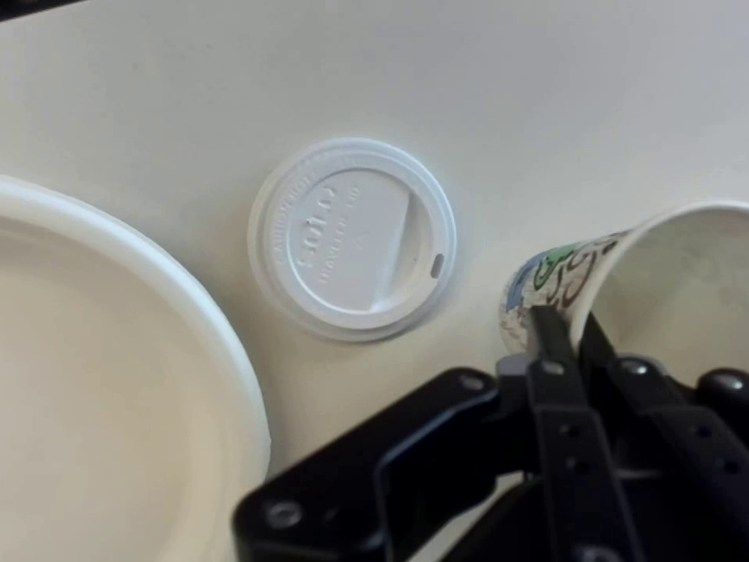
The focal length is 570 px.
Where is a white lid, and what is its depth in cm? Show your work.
Location: (351, 221)
Edges: (249, 239), (455, 239)
Span in pixels = 455 - 249 = 206 px
Real span ≈ 8.9 cm
Distance from the camera = focal length × real span / span in pixels = 570 × 8.9 / 206 = 24.6 cm
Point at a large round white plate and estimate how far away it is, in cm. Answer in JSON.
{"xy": [111, 435], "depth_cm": 23.6}
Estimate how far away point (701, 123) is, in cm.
30.4
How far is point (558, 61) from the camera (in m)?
0.28
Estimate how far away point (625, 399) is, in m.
0.12
